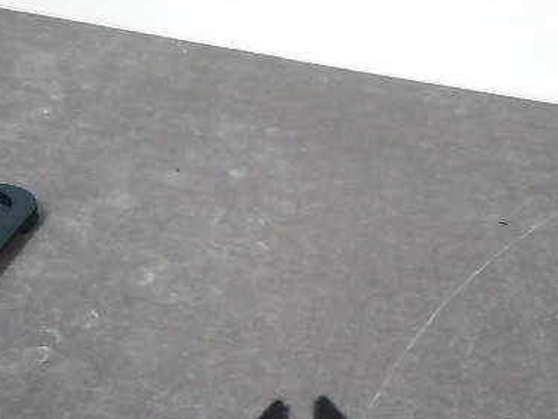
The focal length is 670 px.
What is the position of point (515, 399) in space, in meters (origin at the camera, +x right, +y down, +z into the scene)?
(0.111, 0.089, 0.306)

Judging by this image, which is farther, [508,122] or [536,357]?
[508,122]

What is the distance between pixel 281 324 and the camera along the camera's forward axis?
0.33 m

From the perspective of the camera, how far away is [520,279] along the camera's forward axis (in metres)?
0.40

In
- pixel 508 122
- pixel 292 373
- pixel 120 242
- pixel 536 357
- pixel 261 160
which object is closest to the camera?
pixel 292 373

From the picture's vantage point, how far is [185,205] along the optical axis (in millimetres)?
416

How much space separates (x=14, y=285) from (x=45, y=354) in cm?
5.3

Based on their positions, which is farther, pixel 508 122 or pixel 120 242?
pixel 508 122

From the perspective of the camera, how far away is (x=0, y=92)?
522 mm

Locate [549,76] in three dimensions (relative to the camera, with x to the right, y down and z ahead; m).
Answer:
(0.276, -0.135, 0.688)

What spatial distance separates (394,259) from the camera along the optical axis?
1.306 ft

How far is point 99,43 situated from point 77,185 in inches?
11.12

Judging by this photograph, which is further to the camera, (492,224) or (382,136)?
(382,136)

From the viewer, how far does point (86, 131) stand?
48.7 centimetres

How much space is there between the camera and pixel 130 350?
297 mm

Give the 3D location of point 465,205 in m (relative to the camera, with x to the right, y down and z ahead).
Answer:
(0.133, -0.003, 0.475)

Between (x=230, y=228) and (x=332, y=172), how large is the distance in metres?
0.12

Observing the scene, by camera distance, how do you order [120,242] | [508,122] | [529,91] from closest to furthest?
[120,242]
[508,122]
[529,91]

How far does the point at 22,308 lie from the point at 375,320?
17.2cm

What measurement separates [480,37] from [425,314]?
1.355 feet

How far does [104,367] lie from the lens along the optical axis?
286mm

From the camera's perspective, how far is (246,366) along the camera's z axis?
0.30 metres

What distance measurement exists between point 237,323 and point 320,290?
0.06 metres
